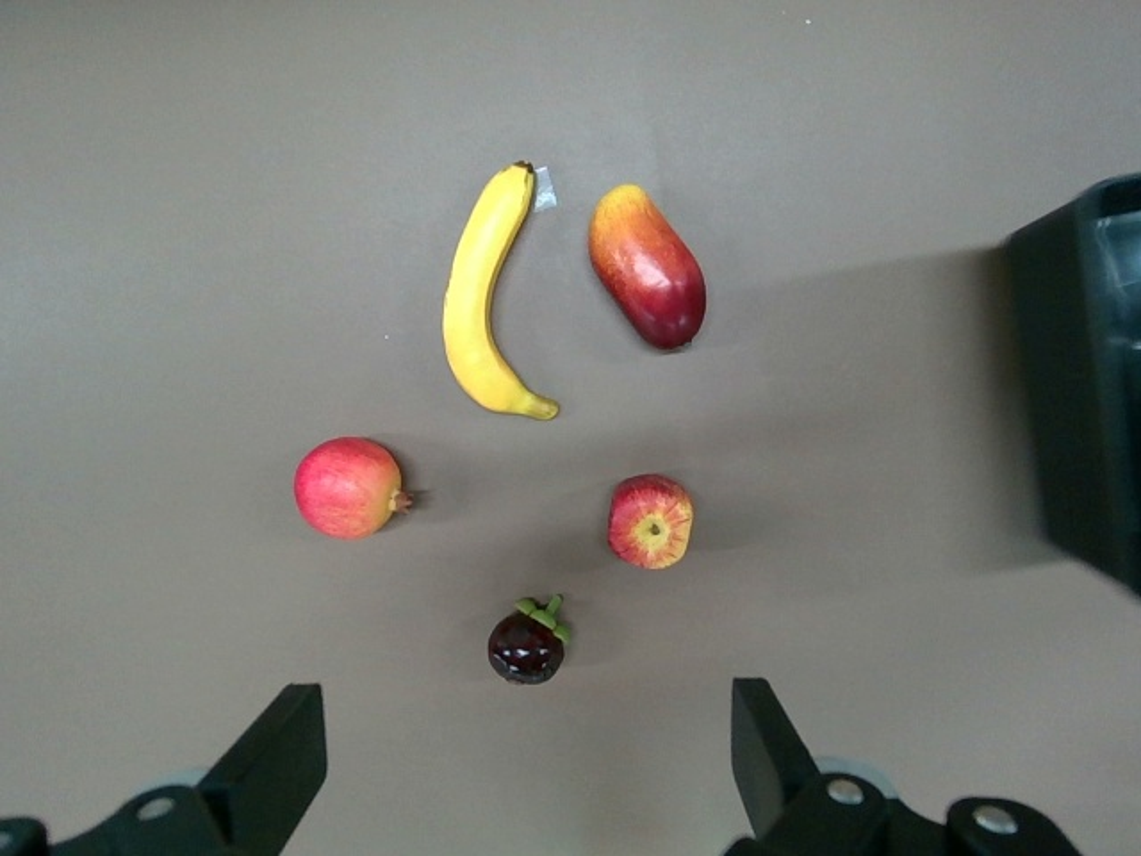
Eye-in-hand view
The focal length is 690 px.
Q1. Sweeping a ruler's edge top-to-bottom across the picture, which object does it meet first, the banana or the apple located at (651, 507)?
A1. The banana.

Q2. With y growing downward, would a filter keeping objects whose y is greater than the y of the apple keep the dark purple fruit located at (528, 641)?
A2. Yes.

